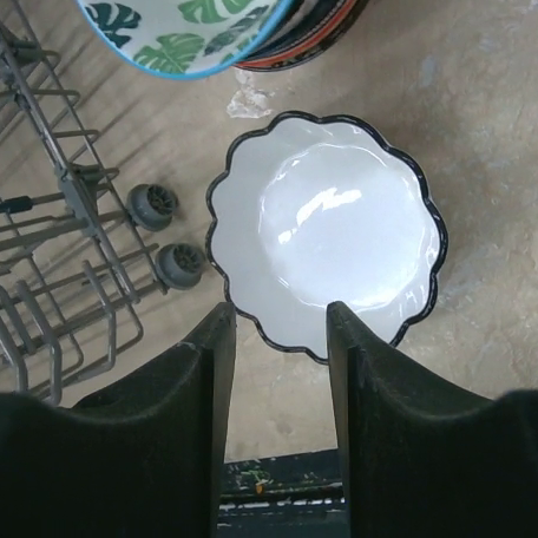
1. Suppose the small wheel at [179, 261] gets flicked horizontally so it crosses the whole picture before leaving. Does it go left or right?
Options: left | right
right
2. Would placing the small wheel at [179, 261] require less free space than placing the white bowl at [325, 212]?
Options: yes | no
yes
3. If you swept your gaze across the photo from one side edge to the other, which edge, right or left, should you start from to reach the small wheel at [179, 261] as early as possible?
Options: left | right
left
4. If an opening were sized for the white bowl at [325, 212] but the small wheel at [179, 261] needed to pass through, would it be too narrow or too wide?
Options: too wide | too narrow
too wide
